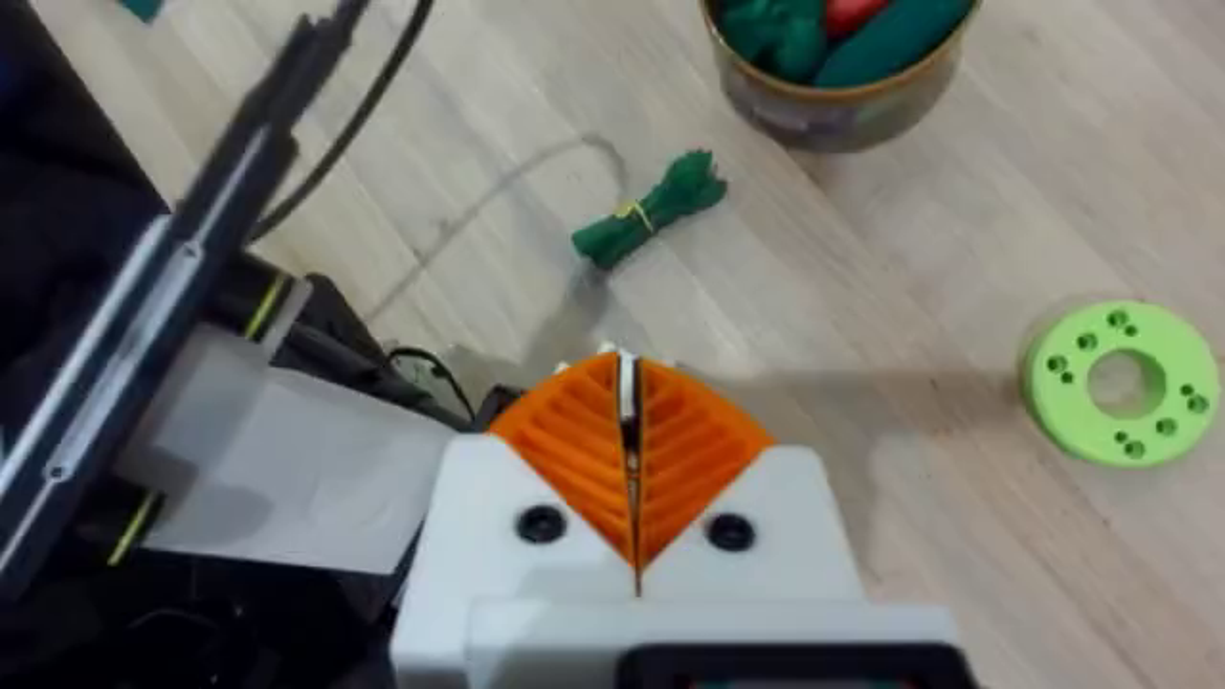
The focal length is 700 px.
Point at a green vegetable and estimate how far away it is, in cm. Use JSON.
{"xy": [651, 211], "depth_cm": 42.7}
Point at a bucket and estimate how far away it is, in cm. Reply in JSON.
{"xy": [841, 56], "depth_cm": 35.2}
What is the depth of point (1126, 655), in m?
0.382
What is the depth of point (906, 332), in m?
0.412
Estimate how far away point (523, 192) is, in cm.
46.4
